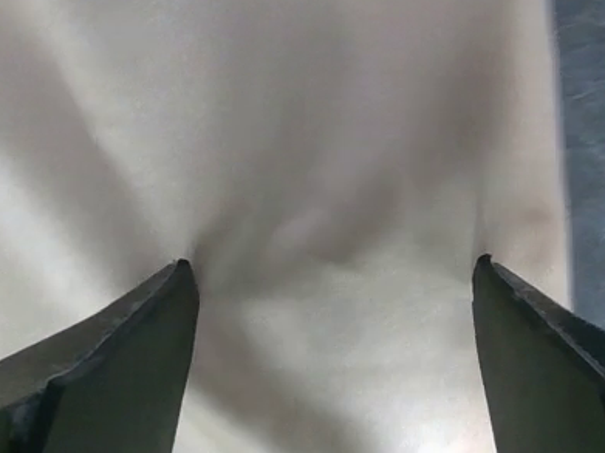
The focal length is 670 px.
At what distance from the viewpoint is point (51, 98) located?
0.149 meters

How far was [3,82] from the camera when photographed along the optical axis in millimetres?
148

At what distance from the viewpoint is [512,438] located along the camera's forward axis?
11.5 cm

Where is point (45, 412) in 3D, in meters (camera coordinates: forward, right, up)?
(0.077, -0.028, -0.021)

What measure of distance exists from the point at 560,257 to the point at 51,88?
0.406 ft

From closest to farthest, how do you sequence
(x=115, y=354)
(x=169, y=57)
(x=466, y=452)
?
(x=115, y=354)
(x=169, y=57)
(x=466, y=452)

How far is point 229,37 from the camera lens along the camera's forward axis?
14.6 centimetres

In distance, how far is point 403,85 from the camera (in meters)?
0.149

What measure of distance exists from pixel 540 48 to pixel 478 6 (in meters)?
0.017

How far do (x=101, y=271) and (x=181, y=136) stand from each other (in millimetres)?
37

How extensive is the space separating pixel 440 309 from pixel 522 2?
0.243 ft

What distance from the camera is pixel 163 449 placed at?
0.125 meters

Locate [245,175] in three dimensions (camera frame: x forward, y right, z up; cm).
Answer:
(15.3, -1.3, 1.2)

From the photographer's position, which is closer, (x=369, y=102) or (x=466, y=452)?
(x=369, y=102)

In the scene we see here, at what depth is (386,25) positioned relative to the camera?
5.73 inches

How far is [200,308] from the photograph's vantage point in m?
0.161

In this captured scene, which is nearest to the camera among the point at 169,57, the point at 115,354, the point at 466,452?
the point at 115,354

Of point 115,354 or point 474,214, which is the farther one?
point 474,214

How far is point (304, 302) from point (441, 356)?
1.45 inches

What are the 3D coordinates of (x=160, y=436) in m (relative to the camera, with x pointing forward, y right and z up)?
(0.122, -0.025, -0.037)

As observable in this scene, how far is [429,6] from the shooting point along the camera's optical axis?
145 mm

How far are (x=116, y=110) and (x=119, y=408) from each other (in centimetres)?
7.3
